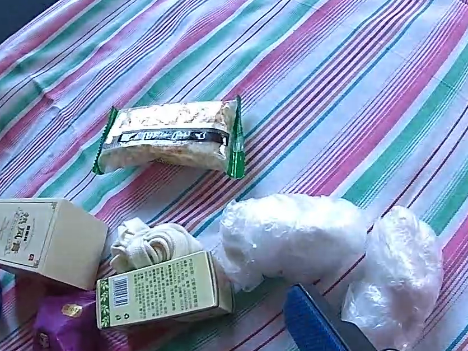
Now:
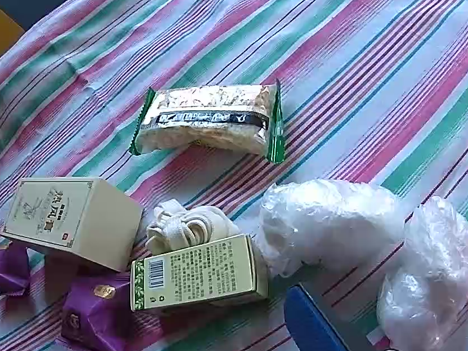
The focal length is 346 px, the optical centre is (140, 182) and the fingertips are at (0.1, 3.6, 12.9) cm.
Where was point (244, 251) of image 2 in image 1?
[205, 268]
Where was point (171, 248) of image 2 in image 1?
[134, 266]
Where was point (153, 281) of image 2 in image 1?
[118, 299]
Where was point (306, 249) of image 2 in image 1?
[266, 264]
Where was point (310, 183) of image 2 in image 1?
[269, 198]
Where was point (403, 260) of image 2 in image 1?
[365, 271]
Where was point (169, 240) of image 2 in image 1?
[133, 259]
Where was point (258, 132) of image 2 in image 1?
[218, 149]
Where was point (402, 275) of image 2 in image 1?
[364, 286]
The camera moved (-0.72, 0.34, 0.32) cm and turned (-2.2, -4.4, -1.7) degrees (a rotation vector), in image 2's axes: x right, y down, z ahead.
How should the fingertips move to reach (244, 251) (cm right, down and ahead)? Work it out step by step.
Same point in image 1: (205, 268)
Lens distortion: too large to triangulate
Depth by eye ≈ 15.8 cm
Right of the camera ≈ 5.0 cm
Down from the camera ≈ 3.3 cm
Offset = (right, down, depth) - fingertips = (5.0, 3.3, 15.8) - (0.1, 3.6, 12.9) = (4.9, -0.3, 2.9) cm
Between the fingers? no
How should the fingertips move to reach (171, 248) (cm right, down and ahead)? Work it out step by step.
Same point in image 1: (134, 266)
Lens distortion: small
Corrected for the turn = (134, 266) rotated by (2.2, 4.4, 1.7) degrees = (158, 252)
Shift in x = 158 - 171 = -13 px
Pixels from centre = 158 - 140 = 18 px
Depth = (focal length · move right - pixels from centre · move ahead) / shift = (346 · (-0.72) - 18 · 0.32) / (-13) = (-249.12 - 5.76) / (-13) = -254.88 / (-13) = 19.6 cm
Right of the camera = (x - centre x) · depth / focal length = (171 - 140) · 19.6 / 346 = 1.8 cm
Down from the camera = (y - centre y) · depth / focal length = (248 - 182) · 19.6 / 346 = 3.7 cm
Offset = (right, down, depth) - fingertips = (1.8, 3.7, 19.6) - (0.1, 3.6, 12.9) = (1.7, 0.1, 6.7) cm
Between the fingers? no
